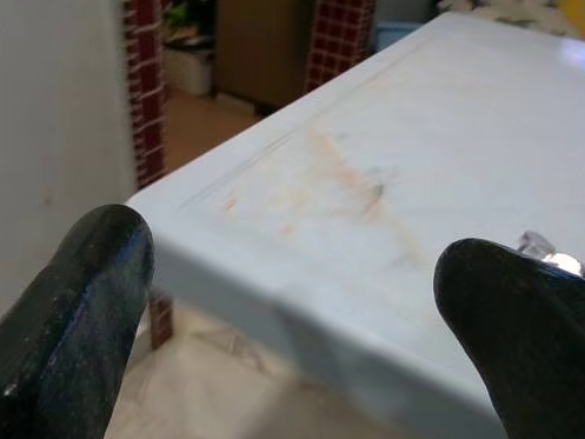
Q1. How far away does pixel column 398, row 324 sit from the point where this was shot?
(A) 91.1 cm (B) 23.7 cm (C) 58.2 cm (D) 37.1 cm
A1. B

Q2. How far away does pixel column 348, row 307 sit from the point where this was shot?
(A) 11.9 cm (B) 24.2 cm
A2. B

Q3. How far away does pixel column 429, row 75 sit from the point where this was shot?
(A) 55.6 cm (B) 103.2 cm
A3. A

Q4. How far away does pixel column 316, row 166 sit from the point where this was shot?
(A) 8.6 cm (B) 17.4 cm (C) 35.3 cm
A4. C

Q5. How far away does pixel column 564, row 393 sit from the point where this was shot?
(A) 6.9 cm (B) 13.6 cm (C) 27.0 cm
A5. A

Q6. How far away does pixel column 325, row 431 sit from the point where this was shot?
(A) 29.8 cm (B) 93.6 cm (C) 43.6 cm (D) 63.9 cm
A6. B

